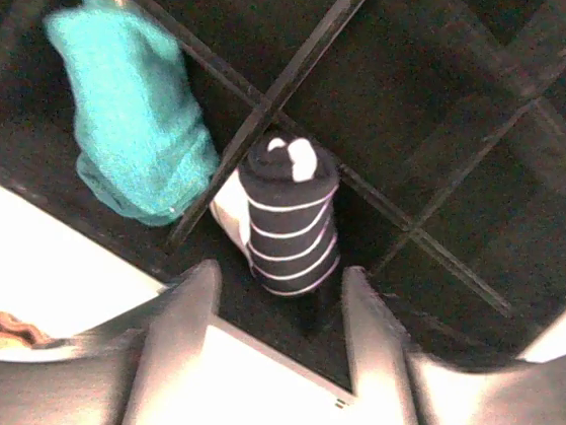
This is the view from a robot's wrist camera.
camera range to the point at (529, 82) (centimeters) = 16.6
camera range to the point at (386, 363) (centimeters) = 7.7
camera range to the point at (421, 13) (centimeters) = 17.3
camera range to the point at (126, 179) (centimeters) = 16.8
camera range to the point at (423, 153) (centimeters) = 21.5
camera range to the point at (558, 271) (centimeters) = 20.5
